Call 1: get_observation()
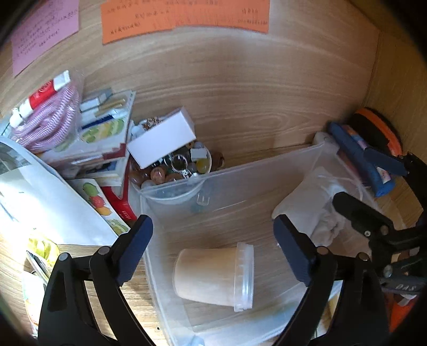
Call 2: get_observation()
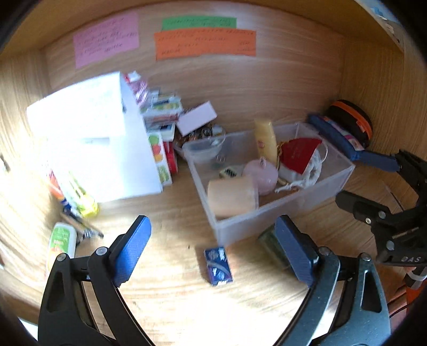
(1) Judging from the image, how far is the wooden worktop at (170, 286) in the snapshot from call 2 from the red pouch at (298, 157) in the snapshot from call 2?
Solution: ~27.2 cm
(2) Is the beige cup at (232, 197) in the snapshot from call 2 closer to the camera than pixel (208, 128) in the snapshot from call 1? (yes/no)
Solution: yes
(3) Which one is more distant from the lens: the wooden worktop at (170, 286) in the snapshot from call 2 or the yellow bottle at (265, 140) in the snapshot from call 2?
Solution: the yellow bottle
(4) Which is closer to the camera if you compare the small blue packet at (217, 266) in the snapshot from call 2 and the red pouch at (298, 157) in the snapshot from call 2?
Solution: the small blue packet
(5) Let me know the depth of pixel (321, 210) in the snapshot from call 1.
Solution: ~16.4 cm
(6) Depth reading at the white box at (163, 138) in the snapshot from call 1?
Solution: ~16.2 cm
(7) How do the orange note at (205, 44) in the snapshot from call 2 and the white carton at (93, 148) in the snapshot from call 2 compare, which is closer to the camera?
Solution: the white carton
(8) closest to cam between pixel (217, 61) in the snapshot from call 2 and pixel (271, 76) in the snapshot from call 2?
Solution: pixel (217, 61) in the snapshot from call 2
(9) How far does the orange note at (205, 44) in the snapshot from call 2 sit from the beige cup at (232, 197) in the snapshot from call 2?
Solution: ~29.1 cm
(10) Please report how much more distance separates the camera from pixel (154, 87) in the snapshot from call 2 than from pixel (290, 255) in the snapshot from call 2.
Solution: ~21.0 cm
